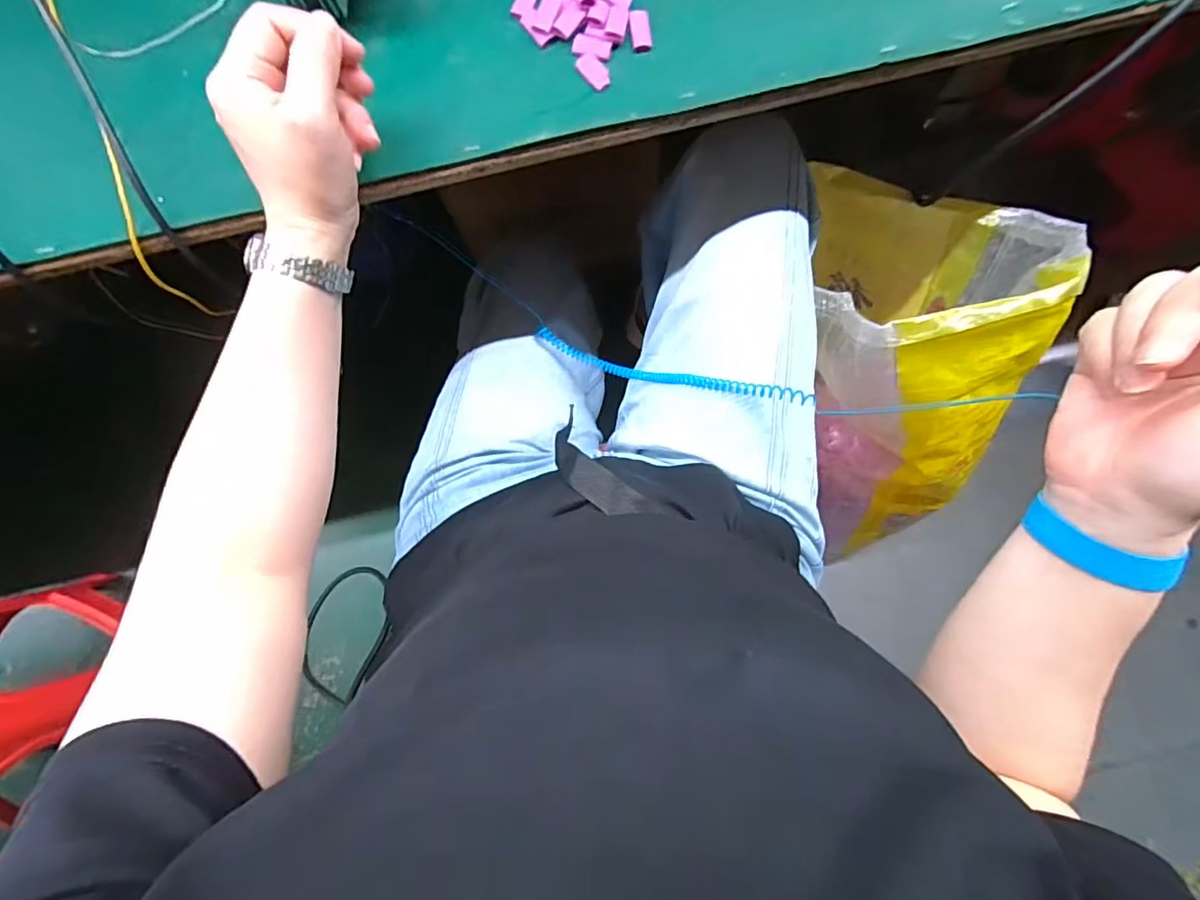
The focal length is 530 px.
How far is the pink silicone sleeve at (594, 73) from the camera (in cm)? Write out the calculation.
Opposite edges: (581, 55), (607, 87)
True size ≈ 2.6 cm
Size in pixels = √((607 - 581)² + (87 - 55)²) = 41 px
Distance from the camera = focal length × true size / size in pixels = 530 × 2.6 / 41 = 33.6 cm
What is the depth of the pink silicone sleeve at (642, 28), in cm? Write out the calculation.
Opposite edges: (637, 9), (642, 52)
True size ≈ 2.8 cm
Size in pixels = √((642 - 637)² + (52 - 9)²) = 43 px
Distance from the camera = focal length × true size / size in pixels = 530 × 2.8 / 43 = 34.5 cm
